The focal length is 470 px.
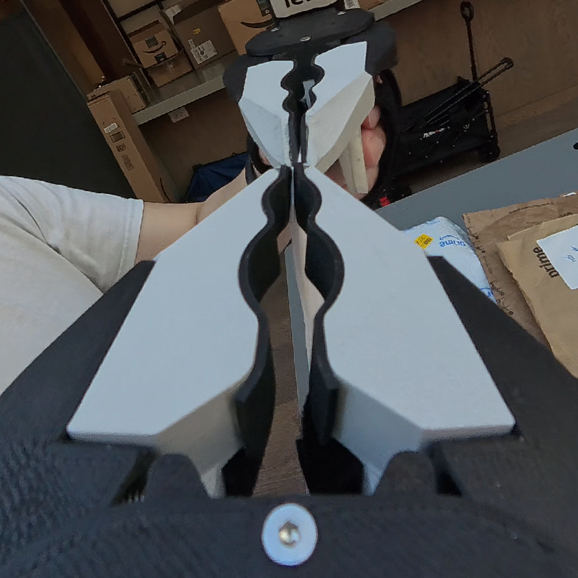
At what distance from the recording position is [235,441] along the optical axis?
7.8 cm

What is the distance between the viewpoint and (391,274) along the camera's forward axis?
9.2cm

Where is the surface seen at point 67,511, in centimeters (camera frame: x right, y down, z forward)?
(-2.6, 2.5, 6.2)

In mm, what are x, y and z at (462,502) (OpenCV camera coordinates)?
(20, 23, 58)

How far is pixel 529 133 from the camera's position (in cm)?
271.2

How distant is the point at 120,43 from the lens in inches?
168.36

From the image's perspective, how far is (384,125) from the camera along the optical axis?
0.25 m

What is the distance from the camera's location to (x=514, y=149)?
2.63 metres

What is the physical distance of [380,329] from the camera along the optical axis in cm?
8.2

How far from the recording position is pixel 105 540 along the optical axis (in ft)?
0.18

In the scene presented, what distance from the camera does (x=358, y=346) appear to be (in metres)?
0.08
